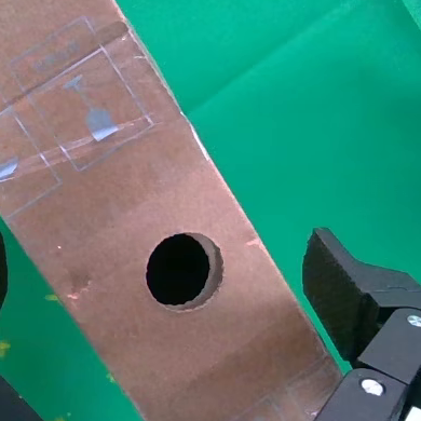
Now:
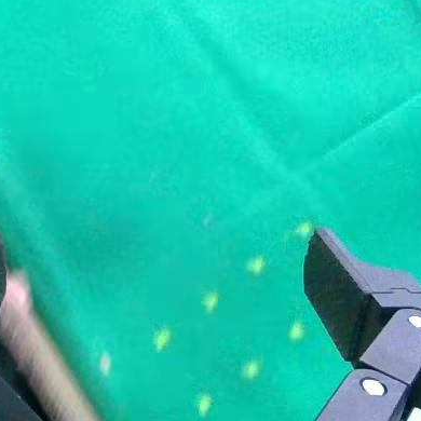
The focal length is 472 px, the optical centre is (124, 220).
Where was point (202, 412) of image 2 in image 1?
out of view
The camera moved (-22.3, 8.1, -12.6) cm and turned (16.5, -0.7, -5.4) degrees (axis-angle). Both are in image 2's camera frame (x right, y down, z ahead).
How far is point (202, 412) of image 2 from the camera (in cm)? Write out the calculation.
Match in image 1: out of view, so can't triangulate
Depth ~ 43.5 cm
